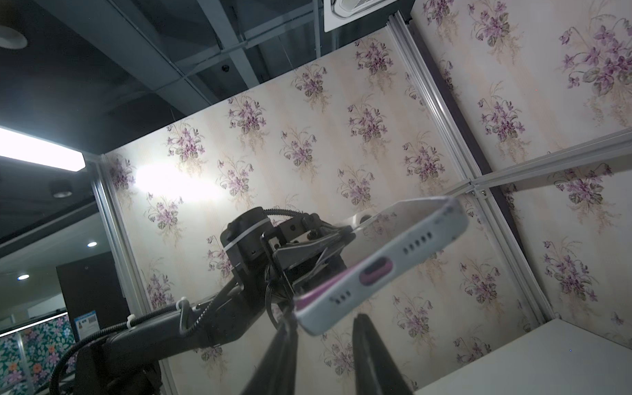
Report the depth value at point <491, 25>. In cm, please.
51.9 cm.
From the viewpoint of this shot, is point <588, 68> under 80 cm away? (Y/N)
Y.
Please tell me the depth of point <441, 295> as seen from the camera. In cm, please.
67.2 cm.
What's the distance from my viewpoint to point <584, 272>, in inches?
20.0 in.
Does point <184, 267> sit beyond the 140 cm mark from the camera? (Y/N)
N.
